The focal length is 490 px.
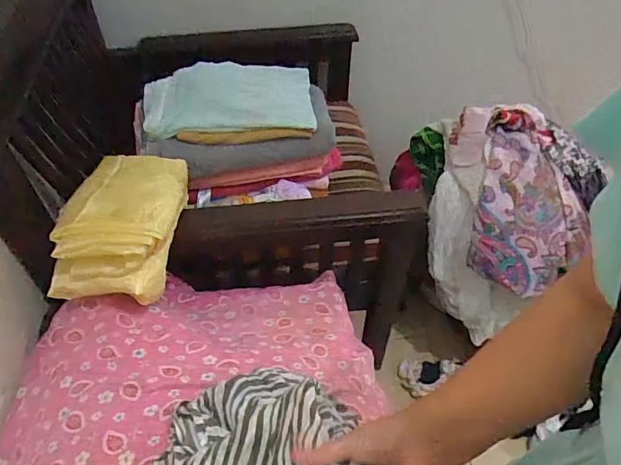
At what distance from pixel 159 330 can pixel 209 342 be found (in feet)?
0.236

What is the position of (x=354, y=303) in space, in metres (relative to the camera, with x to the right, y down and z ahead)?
(0.092, 0.146, 1.007)

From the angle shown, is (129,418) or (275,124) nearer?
(129,418)

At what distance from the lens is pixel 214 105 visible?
838mm

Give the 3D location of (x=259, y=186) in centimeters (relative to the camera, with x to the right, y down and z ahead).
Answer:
(-9.8, -8.7, 92.3)

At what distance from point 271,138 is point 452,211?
0.409 meters

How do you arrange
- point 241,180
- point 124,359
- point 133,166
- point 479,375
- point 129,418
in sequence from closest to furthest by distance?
point 479,375 < point 129,418 < point 124,359 < point 133,166 < point 241,180

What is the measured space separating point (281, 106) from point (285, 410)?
553 mm

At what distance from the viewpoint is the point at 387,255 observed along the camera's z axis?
940mm

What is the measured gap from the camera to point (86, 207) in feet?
2.234

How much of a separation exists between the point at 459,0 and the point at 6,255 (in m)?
0.960

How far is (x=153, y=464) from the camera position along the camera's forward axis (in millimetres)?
530

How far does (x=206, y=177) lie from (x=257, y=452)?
53.8 cm

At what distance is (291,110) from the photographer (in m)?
0.864

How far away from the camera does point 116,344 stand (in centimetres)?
64.7

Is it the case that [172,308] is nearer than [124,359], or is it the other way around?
[124,359]

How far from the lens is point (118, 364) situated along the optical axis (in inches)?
24.66

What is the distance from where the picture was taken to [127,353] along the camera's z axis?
0.639m

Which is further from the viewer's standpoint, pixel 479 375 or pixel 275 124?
pixel 275 124

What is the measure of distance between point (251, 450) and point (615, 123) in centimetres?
42.1

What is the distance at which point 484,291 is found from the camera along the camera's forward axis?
998mm

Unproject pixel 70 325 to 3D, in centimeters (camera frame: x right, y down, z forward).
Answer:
(-35.0, 13.6, 70.5)

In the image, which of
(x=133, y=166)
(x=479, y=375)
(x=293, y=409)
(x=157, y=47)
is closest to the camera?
(x=479, y=375)
